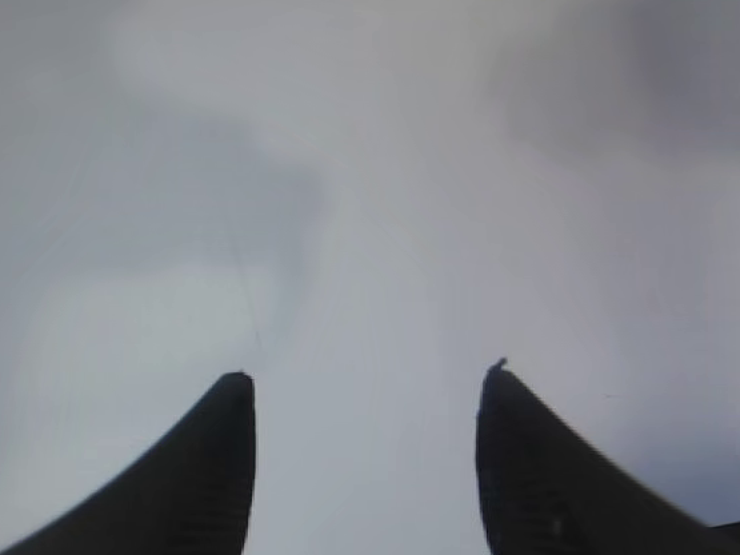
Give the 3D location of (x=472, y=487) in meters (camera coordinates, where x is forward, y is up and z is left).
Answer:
(0.298, -0.092, -0.045)

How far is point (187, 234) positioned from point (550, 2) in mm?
186

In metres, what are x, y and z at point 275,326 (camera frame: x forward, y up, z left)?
(0.289, -0.021, 0.042)

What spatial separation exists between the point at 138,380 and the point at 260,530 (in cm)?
8.6

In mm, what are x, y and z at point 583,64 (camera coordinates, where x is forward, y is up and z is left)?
(282, 92, -92)

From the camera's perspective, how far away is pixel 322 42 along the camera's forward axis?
27.9cm

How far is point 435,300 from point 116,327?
0.461 feet

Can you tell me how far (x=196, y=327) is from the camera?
28.9cm

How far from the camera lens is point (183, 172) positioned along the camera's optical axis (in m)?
0.283

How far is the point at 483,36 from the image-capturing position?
280 mm

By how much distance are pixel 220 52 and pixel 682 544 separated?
0.261 m

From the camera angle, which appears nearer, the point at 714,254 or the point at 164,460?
the point at 164,460

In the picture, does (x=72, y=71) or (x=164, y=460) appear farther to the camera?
(x=72, y=71)

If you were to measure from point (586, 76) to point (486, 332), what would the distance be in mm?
119

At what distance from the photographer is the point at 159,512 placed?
2.98 inches

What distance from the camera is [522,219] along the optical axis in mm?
287

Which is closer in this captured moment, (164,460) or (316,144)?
(164,460)

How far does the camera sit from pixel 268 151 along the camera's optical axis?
11.12 inches

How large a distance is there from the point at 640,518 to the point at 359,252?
0.712ft

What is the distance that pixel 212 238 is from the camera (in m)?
0.285

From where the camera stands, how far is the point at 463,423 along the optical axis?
0.967ft
